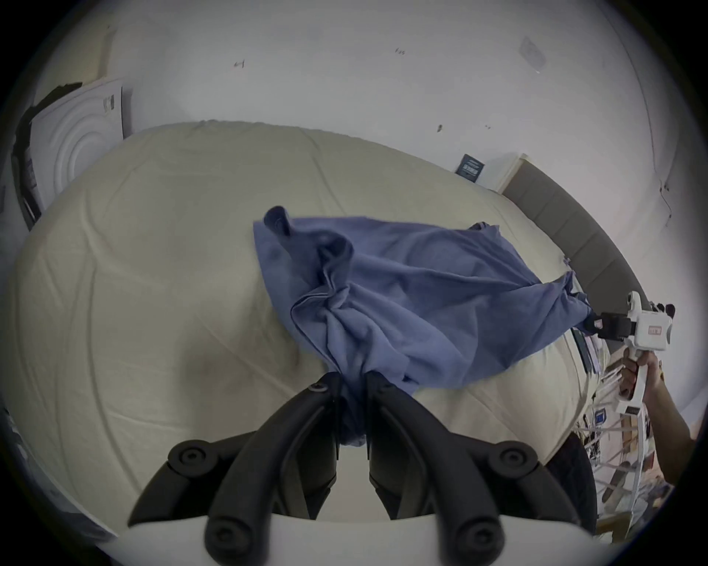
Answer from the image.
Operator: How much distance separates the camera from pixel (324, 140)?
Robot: 58.8 centimeters
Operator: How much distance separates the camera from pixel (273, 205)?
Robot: 28.7 centimeters
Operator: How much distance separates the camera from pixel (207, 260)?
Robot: 19.7 centimeters
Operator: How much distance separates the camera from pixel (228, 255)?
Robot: 21.1 centimeters
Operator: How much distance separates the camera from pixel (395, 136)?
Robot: 84.0 centimeters
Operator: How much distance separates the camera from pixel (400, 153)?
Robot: 78.2 centimeters
